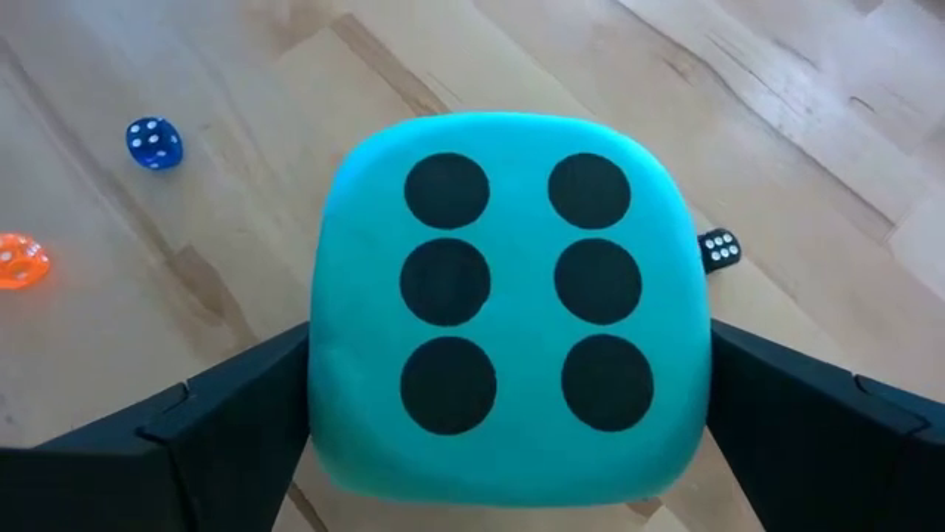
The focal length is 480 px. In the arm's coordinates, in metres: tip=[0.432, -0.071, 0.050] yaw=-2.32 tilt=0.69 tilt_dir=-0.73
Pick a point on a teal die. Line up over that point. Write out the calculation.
Teal die: pixel (508, 302)
Where the gripper would land: (516, 345)
Error right in the image: about -0.003 m
Error up in the image: about 0.004 m
Image right, in the arm's axes = (cos(yaw), sin(yaw)) = (cos(-2.32), sin(-2.32)) = (-0.681, -0.732)
Image up, in the arm's axes = (-sin(yaw), cos(yaw)) = (0.732, -0.681)
Move = error right * image right + error up * image up = -0.003 * (-0.681, -0.732) + 0.004 * (0.732, -0.681) = (0.005, -0.001) m
Target = tip + move = (0.432, -0.071) + (0.005, -0.001) = (0.437, -0.072) m
Distance to move = sqrt(0.005^2 + (-0.001)^2) = 0.005 m
Lined up to begin with (within 0.02 m)? 0.005 < 0.02, so yes
